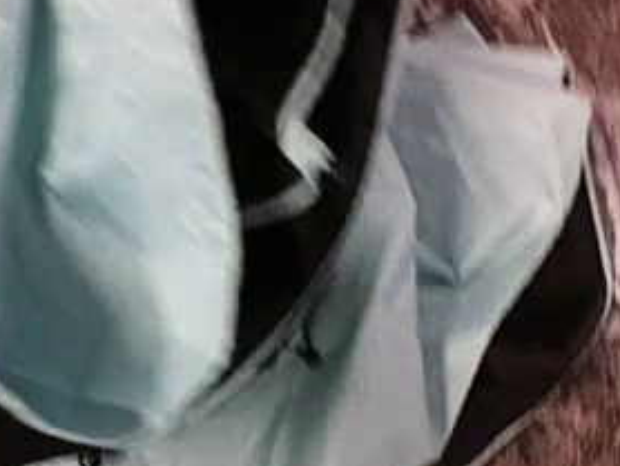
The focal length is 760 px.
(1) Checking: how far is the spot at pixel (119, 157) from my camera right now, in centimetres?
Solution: It's about 13.1 cm away.
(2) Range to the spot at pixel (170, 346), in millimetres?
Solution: Roughly 123 mm.
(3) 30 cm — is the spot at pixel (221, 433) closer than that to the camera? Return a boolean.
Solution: true
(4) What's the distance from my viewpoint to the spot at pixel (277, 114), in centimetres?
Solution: About 12.9 cm.
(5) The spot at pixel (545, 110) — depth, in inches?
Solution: Around 8.0 in.
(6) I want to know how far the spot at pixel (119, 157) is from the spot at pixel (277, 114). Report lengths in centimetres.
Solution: Best guess: 2.9 cm.
